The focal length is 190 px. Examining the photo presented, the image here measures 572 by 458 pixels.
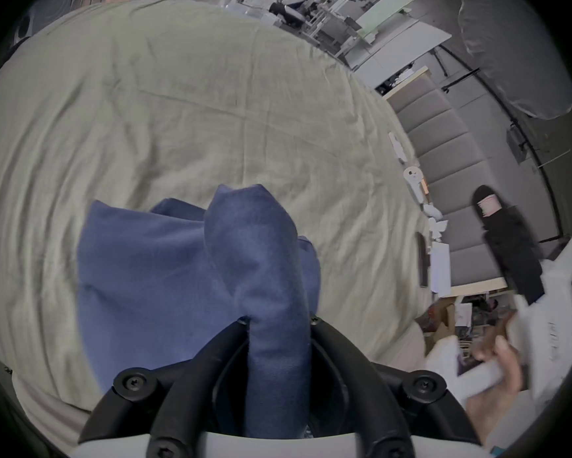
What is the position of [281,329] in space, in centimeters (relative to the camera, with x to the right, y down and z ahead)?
(-0.2, 4.7, 8.0)

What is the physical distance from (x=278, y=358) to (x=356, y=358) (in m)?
0.034

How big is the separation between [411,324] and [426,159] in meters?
0.774

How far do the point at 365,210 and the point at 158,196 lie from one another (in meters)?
0.330

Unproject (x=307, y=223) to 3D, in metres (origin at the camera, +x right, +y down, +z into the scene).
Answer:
(0.029, -0.007, 0.245)

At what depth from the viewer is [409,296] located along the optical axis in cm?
36.6

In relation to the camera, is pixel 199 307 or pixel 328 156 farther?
pixel 328 156

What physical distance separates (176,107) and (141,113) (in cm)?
4.6

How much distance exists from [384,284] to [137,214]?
15.08 inches

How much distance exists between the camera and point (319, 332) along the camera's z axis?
8.2 centimetres

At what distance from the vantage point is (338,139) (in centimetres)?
36.0

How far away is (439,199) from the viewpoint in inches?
25.99

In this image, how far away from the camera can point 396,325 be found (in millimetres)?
310

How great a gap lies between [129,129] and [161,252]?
150mm

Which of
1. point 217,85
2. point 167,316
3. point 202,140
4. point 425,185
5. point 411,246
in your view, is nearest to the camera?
point 167,316

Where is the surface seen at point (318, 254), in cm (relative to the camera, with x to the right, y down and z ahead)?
(4.3, 3.4, 24.1)

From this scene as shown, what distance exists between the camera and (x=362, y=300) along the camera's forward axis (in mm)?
270

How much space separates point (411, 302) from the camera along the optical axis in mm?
365

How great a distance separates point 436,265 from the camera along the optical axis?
522 mm

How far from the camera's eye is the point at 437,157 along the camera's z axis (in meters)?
0.660

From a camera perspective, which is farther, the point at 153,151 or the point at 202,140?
the point at 202,140

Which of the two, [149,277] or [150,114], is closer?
[149,277]

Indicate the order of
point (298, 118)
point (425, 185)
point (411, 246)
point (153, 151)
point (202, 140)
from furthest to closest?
point (425, 185) > point (411, 246) > point (298, 118) > point (202, 140) > point (153, 151)
